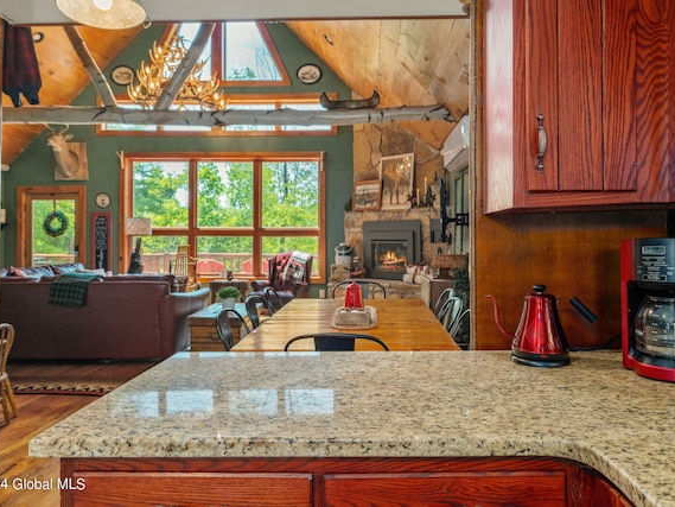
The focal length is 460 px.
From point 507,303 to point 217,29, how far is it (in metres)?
7.86

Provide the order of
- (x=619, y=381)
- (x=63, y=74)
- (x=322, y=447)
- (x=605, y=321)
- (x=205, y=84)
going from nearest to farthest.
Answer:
(x=322, y=447)
(x=619, y=381)
(x=605, y=321)
(x=205, y=84)
(x=63, y=74)

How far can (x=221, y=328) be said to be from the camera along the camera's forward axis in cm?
197

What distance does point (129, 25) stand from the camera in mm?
2263

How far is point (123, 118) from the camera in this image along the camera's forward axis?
16.9ft

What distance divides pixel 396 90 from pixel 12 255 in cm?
694

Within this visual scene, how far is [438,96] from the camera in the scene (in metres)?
4.86

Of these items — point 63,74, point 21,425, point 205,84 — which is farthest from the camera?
point 63,74

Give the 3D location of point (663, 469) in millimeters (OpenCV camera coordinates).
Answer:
(455, 301, 636)

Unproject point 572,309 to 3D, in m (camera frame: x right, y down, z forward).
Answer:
(0.68, 0.16, 1.33)

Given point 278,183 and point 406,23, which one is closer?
point 406,23

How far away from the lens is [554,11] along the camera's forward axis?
106 cm

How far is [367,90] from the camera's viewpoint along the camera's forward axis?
7.03 meters

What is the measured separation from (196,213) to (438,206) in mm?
4083

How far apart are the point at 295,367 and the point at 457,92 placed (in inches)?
150

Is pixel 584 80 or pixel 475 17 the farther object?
pixel 475 17

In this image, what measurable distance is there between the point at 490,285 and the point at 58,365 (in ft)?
14.1

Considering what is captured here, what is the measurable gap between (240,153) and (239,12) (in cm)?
581

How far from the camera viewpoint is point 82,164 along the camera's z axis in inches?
308

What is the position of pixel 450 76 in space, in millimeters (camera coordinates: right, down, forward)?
(1031, -1614, 4192)

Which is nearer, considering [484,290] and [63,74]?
[484,290]

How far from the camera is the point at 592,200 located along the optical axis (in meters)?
1.08

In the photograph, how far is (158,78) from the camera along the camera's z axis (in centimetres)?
498
